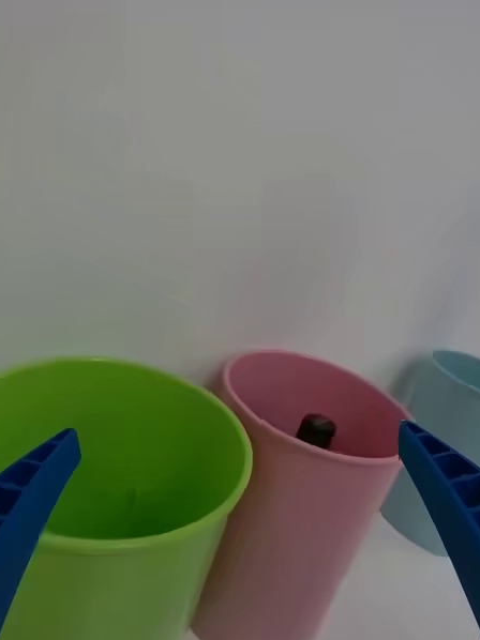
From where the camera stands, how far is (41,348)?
0.286m

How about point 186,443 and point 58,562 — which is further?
point 186,443

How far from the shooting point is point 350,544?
324mm

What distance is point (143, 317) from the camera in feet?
1.049

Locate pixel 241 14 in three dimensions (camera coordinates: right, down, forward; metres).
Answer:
(0.001, -0.198, 0.269)

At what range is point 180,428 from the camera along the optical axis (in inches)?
12.40

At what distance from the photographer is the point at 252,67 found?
0.287 m

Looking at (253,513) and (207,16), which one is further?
(253,513)

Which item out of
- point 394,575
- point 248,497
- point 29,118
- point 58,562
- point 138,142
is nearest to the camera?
point 58,562

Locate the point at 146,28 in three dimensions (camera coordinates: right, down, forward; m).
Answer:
(-0.055, -0.170, 0.243)

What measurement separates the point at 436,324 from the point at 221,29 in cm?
46.2

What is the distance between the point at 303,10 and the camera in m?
0.291

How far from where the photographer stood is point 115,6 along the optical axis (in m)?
0.231

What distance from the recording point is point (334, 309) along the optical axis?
1.455ft

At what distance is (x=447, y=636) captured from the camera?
0.425 m

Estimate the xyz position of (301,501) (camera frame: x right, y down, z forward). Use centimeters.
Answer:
(4.3, 12.7, 29.2)

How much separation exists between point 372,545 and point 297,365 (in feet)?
0.902

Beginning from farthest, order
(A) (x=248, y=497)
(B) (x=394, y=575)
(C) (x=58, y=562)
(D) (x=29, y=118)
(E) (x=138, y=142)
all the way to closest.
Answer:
(B) (x=394, y=575)
(A) (x=248, y=497)
(E) (x=138, y=142)
(D) (x=29, y=118)
(C) (x=58, y=562)

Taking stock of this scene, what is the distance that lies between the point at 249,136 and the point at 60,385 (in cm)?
22.3

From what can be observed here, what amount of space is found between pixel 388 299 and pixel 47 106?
39.2 centimetres

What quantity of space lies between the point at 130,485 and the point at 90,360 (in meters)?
0.109

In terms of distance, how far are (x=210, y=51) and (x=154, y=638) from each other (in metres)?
0.342

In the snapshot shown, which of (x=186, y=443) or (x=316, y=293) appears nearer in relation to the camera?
(x=186, y=443)
